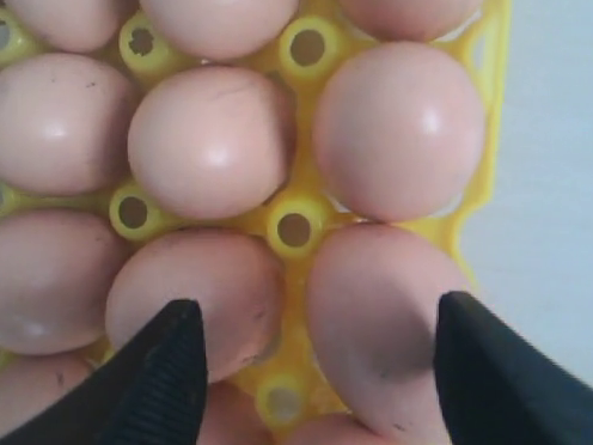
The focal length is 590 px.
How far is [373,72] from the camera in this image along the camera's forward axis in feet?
0.438

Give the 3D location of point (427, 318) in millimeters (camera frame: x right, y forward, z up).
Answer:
(30, 135, -22)

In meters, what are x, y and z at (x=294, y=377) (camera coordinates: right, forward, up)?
(0.000, 0.169, -0.043)

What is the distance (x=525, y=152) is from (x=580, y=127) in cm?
1.8

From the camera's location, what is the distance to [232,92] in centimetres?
15.2

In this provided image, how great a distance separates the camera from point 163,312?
11.1 centimetres

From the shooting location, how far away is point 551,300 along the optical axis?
0.197m

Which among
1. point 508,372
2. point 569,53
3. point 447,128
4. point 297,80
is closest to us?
point 508,372

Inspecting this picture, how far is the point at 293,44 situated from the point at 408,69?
4.2 cm

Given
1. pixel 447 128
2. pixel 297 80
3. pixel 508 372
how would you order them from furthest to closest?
pixel 297 80, pixel 447 128, pixel 508 372

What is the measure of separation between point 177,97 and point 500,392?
4.05 inches

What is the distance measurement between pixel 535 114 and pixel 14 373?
0.593ft

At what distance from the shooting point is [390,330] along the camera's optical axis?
5.34 inches

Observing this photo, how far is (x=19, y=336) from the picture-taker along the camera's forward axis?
0.173 metres

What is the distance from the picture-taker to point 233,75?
0.509 feet

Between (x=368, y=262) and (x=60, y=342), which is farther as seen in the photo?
(x=60, y=342)

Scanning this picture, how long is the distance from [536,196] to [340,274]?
88 mm

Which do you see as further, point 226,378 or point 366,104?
point 226,378

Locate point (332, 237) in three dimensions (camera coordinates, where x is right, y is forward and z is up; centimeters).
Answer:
(1.0, 15.5, -0.4)

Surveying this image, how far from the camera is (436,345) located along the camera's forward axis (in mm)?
119

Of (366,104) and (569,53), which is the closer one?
(366,104)

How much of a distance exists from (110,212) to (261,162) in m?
0.053

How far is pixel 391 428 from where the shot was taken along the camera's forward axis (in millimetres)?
139
